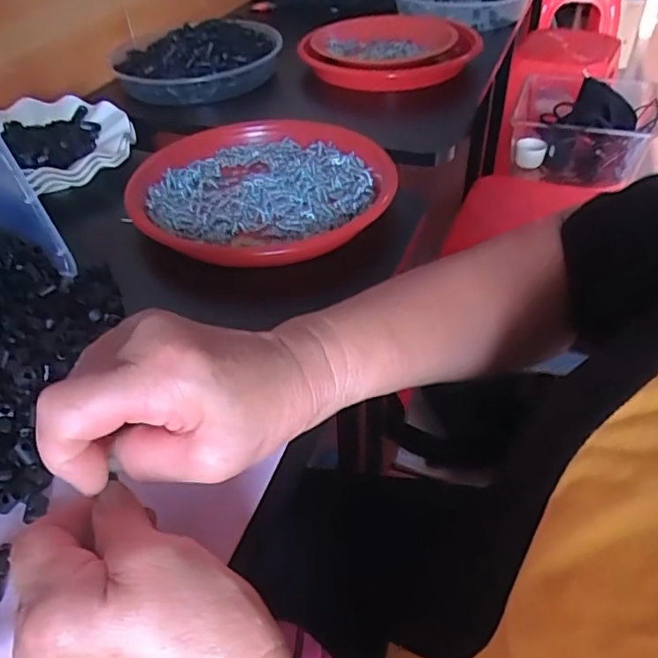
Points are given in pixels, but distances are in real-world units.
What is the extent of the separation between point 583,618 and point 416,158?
0.50 m

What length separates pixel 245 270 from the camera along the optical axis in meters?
0.47

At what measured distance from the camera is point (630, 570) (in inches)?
7.10

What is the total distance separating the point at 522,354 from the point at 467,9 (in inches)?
30.13

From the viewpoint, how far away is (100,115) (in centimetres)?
63.3

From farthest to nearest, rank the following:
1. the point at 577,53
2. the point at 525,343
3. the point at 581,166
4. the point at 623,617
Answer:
the point at 577,53 > the point at 581,166 > the point at 525,343 > the point at 623,617

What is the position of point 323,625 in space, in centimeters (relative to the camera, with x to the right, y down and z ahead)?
(-0.6, 28.0, 52.4)

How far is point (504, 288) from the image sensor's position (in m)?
0.32

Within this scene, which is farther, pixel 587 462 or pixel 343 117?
pixel 343 117

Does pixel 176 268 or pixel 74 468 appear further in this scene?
pixel 176 268

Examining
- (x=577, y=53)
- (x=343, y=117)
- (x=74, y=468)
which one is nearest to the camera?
(x=74, y=468)

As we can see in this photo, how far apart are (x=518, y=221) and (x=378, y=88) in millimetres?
515

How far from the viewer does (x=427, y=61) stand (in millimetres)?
713

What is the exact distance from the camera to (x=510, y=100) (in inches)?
52.48

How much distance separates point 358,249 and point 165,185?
205mm

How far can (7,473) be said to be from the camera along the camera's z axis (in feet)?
1.03

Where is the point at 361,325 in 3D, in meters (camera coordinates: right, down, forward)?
(0.016, -0.001, 0.290)

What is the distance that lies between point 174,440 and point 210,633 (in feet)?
0.24

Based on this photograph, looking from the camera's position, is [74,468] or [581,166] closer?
[74,468]

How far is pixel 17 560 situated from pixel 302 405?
12.9 centimetres

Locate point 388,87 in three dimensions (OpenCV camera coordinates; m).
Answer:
(0.074, -0.300, 0.718)

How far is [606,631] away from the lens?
171mm

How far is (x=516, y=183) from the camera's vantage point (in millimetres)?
1093
